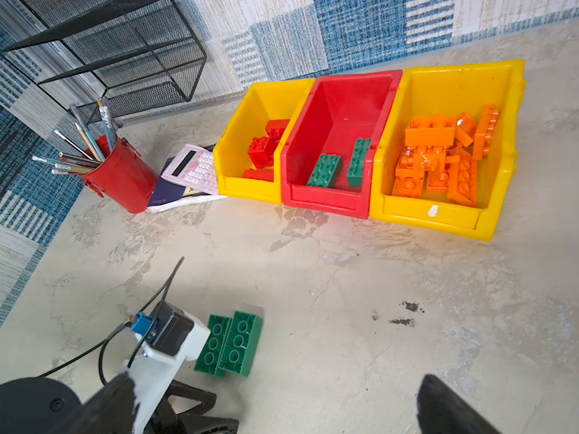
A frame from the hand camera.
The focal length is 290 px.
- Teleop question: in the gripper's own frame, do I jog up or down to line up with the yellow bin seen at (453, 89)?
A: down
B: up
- B
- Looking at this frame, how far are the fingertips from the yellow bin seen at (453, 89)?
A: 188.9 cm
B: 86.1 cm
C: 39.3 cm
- C
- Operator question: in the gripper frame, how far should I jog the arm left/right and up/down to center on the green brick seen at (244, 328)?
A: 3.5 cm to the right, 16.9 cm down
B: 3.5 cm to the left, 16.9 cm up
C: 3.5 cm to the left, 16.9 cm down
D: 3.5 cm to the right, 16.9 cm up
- C
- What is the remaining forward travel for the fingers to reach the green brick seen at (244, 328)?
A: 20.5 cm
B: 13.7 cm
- A
